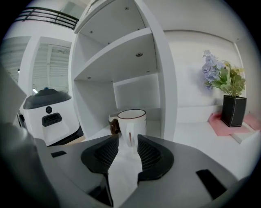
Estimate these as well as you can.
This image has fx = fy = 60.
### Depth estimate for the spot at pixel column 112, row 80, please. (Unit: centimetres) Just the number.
30.1

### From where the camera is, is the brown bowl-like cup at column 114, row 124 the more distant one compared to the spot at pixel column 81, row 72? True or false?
true

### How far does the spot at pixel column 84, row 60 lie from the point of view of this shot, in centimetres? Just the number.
19.1

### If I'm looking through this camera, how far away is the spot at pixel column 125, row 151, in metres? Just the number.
0.144

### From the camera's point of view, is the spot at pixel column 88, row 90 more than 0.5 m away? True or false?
false

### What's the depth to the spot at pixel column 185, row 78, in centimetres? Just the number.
21.6

